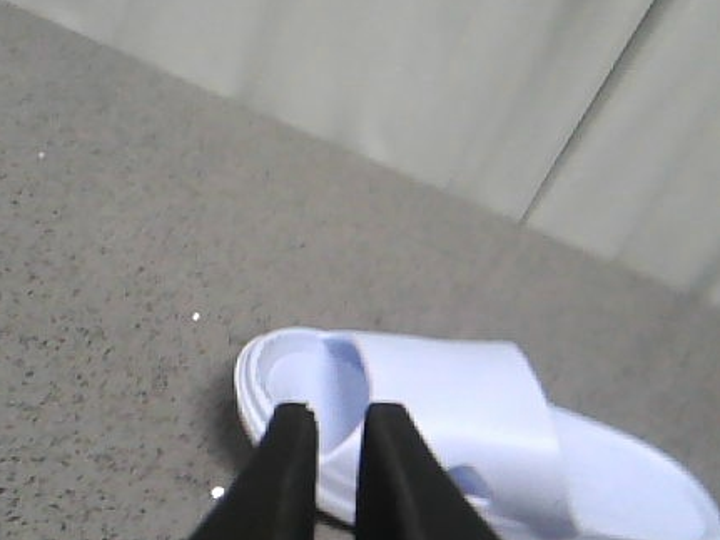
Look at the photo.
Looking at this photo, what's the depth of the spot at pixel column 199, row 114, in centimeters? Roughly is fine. 56 centimeters, roughly.
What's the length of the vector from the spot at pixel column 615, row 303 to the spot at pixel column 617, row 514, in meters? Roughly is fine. Around 0.30 meters.
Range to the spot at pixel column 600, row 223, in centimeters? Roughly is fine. Looks like 70 centimeters.
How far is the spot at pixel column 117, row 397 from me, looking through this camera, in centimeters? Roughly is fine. Roughly 32 centimeters from the viewpoint.
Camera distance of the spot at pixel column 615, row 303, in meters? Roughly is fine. Its depth is about 0.64 meters.
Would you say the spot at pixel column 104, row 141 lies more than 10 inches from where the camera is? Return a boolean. True
